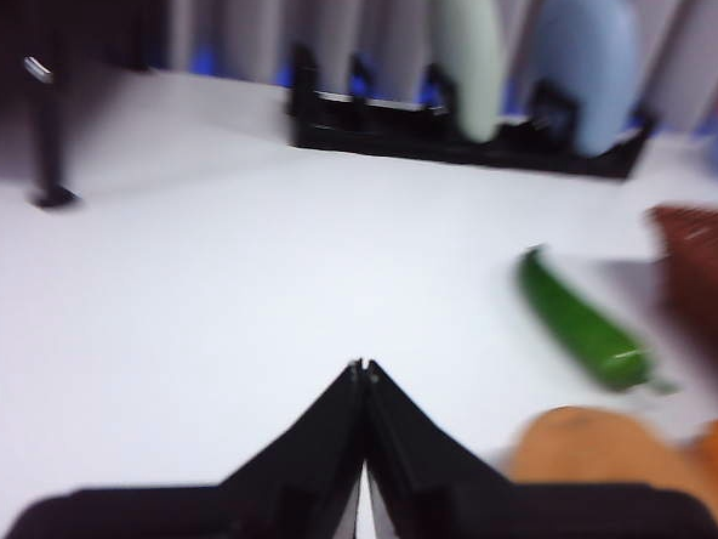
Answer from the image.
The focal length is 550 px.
Prompt: Which would the camera see as farther away: the cucumber at x=580, y=323 or the spot at x=526, y=140?
Response: the spot at x=526, y=140

Prompt: Which one's further back, the spot at x=180, y=183 or the spot at x=262, y=497?
Response: the spot at x=180, y=183

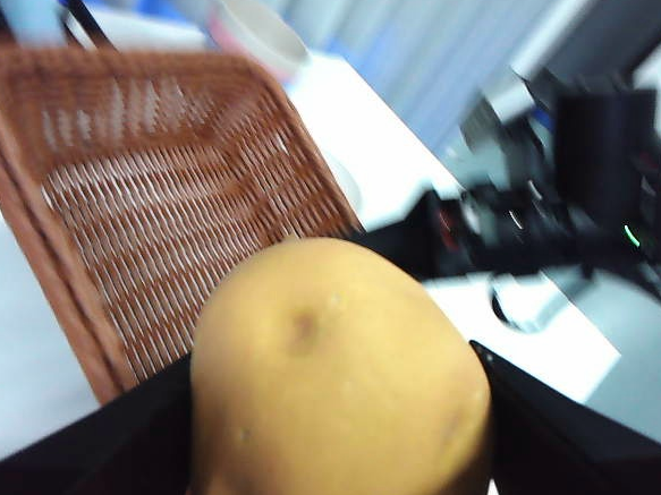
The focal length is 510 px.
Prompt: Which would the camera see as farther away: the tan potato at x=337, y=380 or the open basket at x=174, y=199?
Response: the open basket

Prompt: Which one's further back, the spot at x=532, y=459 or the spot at x=407, y=188?
Response: the spot at x=407, y=188

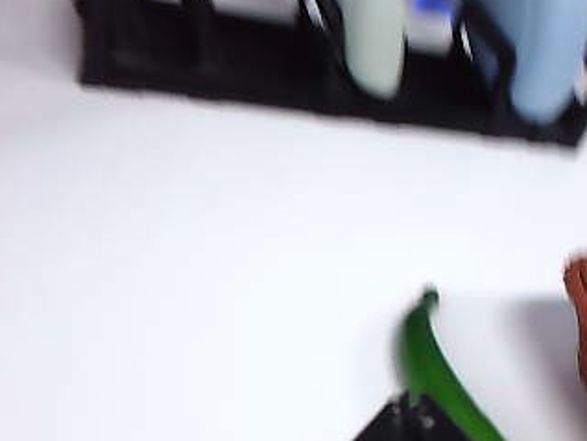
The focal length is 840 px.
Prompt: Which would the camera see as farther away: the spot at x=274, y=388 or the spot at x=397, y=196?
Response: the spot at x=397, y=196

